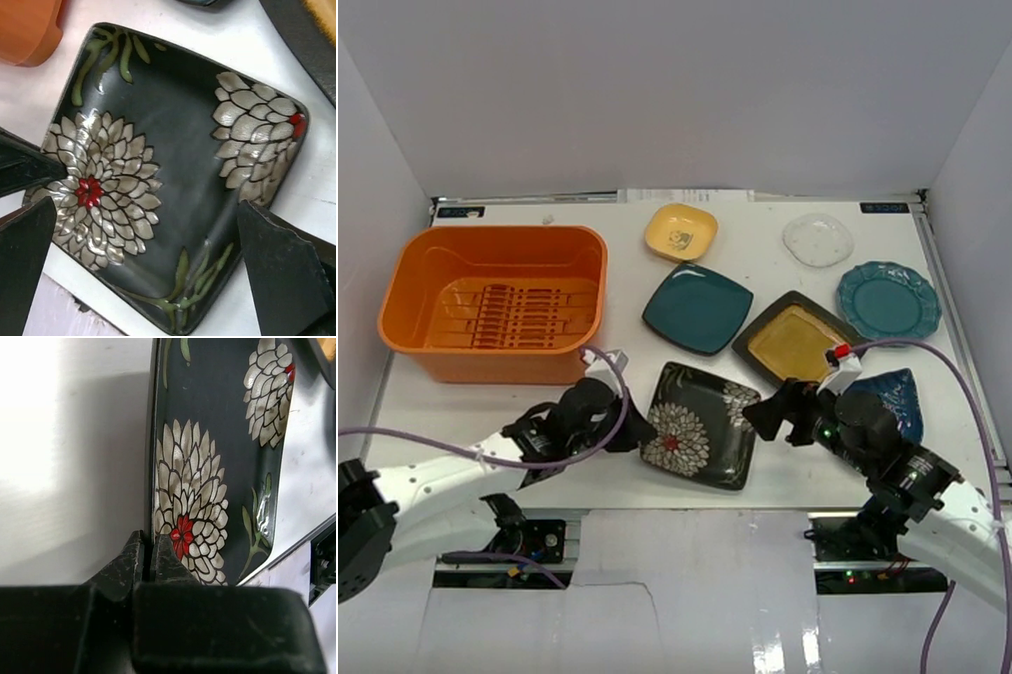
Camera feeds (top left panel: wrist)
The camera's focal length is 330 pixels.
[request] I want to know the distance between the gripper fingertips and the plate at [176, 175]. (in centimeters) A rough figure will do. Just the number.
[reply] 12
